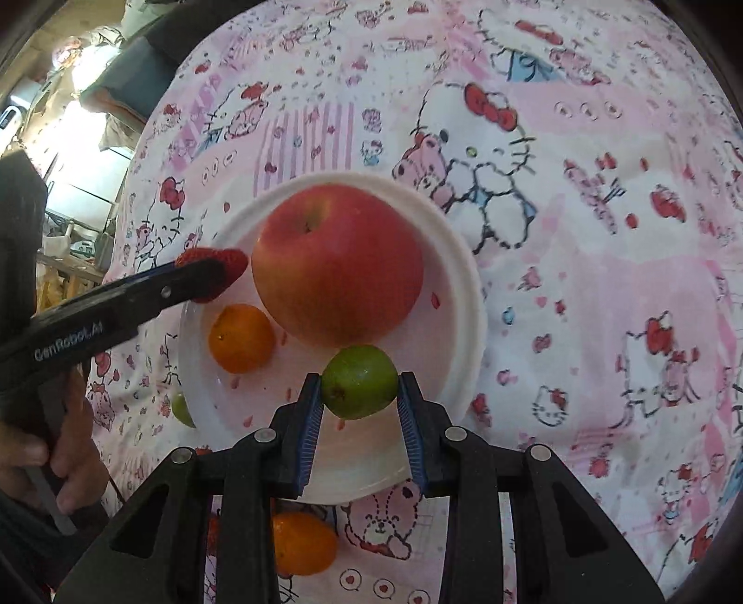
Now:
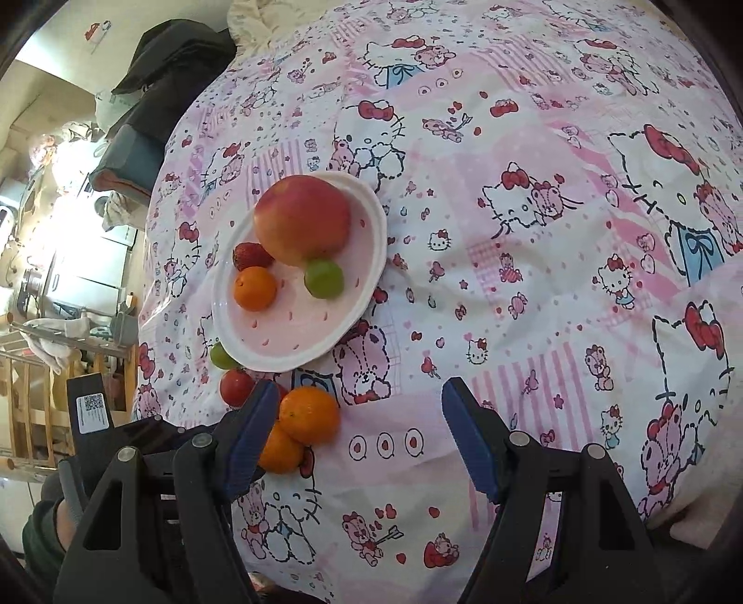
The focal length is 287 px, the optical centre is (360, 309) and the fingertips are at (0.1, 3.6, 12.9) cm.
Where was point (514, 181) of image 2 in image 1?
[659, 343]
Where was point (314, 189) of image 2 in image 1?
[371, 234]
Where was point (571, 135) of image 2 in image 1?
[721, 294]
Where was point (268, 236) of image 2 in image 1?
[275, 298]
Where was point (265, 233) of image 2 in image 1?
[271, 293]
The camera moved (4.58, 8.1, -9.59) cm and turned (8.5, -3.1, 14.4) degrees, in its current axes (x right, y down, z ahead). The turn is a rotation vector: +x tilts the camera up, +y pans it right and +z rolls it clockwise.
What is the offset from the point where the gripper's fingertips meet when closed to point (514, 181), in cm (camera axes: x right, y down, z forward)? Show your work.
Same point in image 1: (659, 343)
Lens distortion: too large to triangulate
Depth ≈ 17.1 cm
Right of the camera ≈ 11.2 cm
Down from the camera ≈ -9.2 cm
Offset = (right, down, depth) − fingertips = (11.2, -9.2, 17.1) − (0.1, 3.6, 12.9) = (11.1, -12.8, 4.2) cm
If I closed now, would that point be between the fingertips? no
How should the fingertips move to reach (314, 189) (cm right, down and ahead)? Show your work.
Same point in image 1: (371, 234)
Lens distortion: too large to triangulate
Depth ≈ 21.1 cm
Right of the camera ≈ -3.6 cm
Down from the camera ≈ -9.5 cm
Offset = (right, down, depth) − fingertips = (-3.6, -9.5, 21.1) − (0.1, 3.6, 12.9) = (-3.7, -13.1, 8.2) cm
If I closed now, would that point be between the fingertips? no
